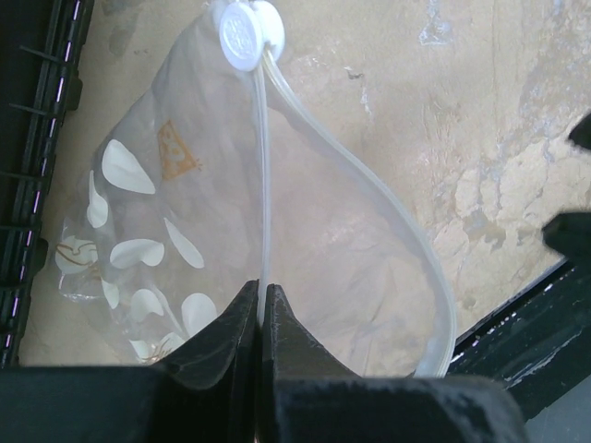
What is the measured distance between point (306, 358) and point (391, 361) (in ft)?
1.103

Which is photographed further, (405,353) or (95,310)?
(405,353)

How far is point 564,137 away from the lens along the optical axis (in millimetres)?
365

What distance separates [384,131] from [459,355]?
22.3cm

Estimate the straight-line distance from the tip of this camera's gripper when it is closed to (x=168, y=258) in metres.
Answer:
0.197

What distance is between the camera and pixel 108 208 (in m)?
0.302

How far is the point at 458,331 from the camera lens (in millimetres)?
379

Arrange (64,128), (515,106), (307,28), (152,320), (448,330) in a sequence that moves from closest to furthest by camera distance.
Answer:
(64,128), (307,28), (152,320), (515,106), (448,330)

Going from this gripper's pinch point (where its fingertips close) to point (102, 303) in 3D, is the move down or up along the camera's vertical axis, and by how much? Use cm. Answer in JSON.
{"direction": "down", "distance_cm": 4.0}

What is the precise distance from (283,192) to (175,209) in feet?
0.291

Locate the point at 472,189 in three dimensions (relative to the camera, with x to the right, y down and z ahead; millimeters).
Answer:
(156, -28, 356)

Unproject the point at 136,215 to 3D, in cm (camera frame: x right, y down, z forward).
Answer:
(-12.6, -0.5, 31.0)

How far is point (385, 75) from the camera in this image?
322mm

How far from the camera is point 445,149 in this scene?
1.128 feet

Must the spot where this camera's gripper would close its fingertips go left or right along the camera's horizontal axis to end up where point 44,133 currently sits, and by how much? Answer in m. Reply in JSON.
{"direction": "left", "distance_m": 0.107}

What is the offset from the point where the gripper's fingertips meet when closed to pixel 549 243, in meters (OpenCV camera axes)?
(0.075, -0.020, -0.047)

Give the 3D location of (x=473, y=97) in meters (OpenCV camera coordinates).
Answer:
(0.151, -0.105, 0.341)

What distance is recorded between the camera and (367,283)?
0.382 m

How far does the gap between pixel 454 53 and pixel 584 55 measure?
0.126 meters

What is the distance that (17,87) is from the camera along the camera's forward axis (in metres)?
0.169

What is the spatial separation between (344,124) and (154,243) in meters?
0.181

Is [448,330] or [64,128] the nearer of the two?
[64,128]

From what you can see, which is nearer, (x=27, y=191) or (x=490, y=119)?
(x=27, y=191)

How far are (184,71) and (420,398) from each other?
0.302 m

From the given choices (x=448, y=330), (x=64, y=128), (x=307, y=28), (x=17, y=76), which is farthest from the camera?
(x=448, y=330)

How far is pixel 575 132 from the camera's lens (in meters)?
0.112

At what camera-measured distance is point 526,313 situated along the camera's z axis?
0.386m
